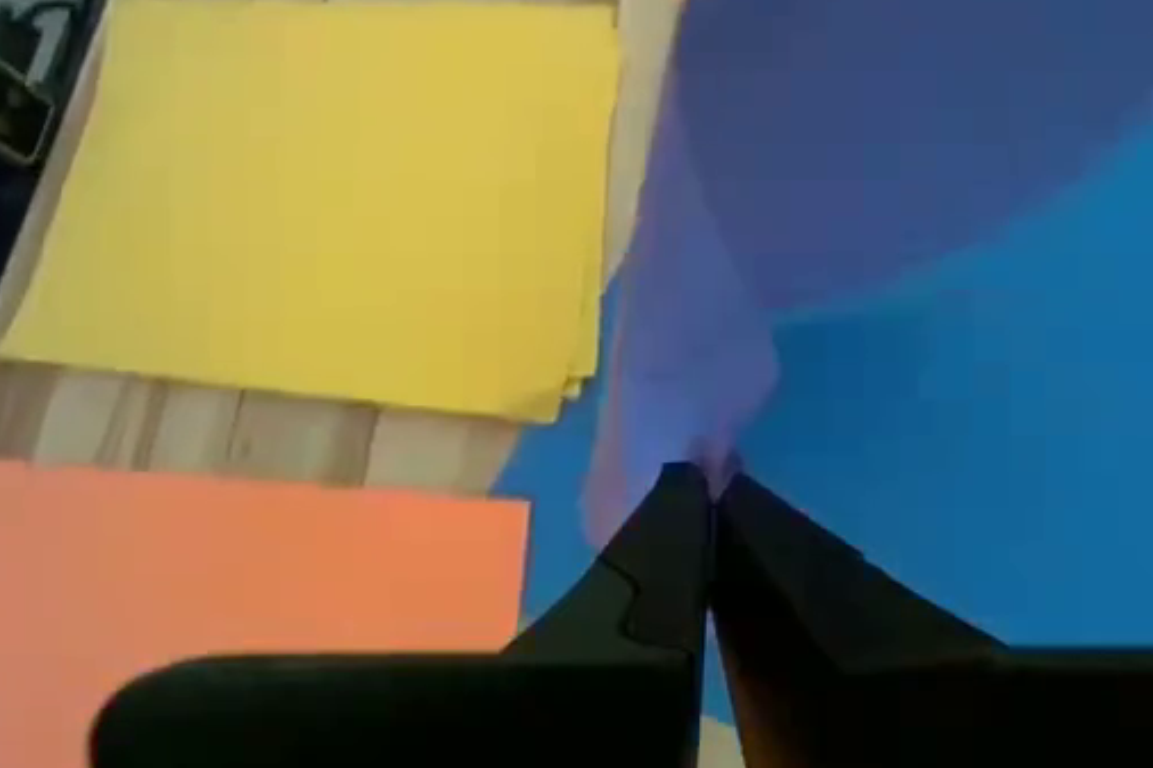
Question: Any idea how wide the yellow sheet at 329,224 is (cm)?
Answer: Around 30.0 centimeters, I'd say.

